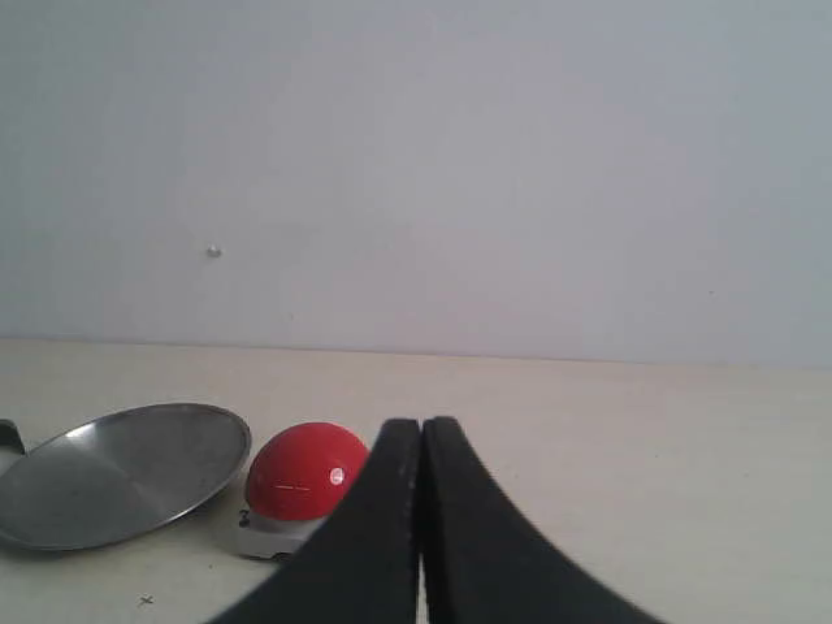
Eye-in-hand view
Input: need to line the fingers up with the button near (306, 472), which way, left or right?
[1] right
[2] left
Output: [2] left
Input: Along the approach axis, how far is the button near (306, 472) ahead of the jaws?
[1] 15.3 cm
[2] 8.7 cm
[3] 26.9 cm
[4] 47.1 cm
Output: [3] 26.9 cm
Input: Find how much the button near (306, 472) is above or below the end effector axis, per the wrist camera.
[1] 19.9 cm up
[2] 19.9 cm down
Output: [2] 19.9 cm down
